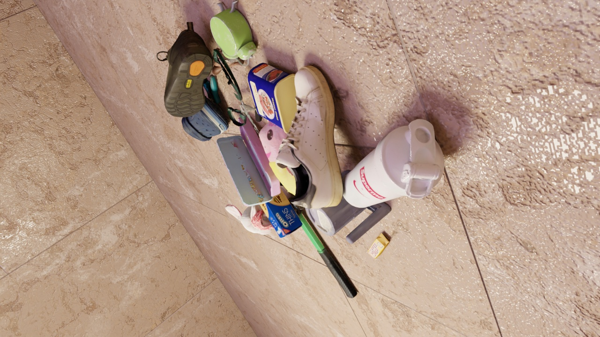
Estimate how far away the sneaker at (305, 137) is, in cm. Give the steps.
Opposite edges: (301, 67), (316, 208)
True size parallel to the image plane ≈ 23.8 cm
Apparent size = √((316 − 301)² + (208 − 67)²) = 142 px
Focal length ≈ 430 px
Distance = focal length × true size / apparent size = 430 × 23.8 / 142 = 72.1 cm
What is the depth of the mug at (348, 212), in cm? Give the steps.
Opposite edges: (307, 211), (383, 217)
True size parallel to the image plane ≈ 14.3 cm
Apparent size = √((383 − 307)² + (217 − 211)²) = 76 px
Distance = focal length × true size / apparent size = 430 × 14.3 / 76 = 80.9 cm
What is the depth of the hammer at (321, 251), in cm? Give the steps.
Opposite edges: (293, 205), (354, 297)
True size parallel to the image plane ≈ 29.2 cm
Apparent size = √((354 − 293)² + (297 − 205)²) = 110 px
Distance = focal length × true size / apparent size = 430 × 29.2 / 110 = 114.1 cm
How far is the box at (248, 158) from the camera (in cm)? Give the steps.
Opposite edges: (240, 128), (272, 199)
True size parallel to the image plane ≈ 18.1 cm
Apparent size = √((272 − 240)² + (199 − 128)²) = 78 px
Distance = focal length × true size / apparent size = 430 × 18.1 / 78 = 99.8 cm
